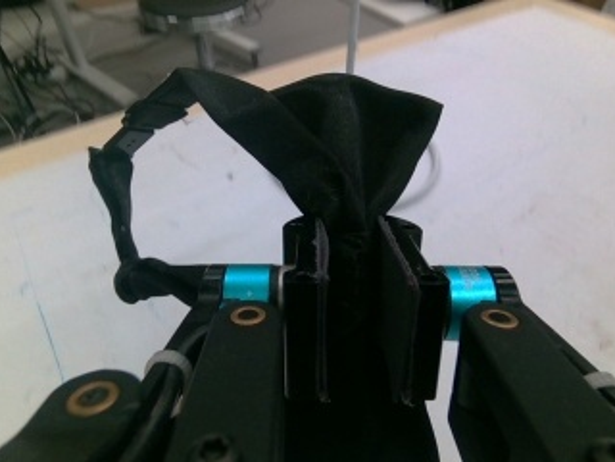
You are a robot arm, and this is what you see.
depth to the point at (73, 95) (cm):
154.4
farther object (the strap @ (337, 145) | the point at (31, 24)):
point at (31, 24)
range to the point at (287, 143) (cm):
8.7
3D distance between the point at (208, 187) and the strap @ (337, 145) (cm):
23.6
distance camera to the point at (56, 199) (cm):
29.8
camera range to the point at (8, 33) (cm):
176.6
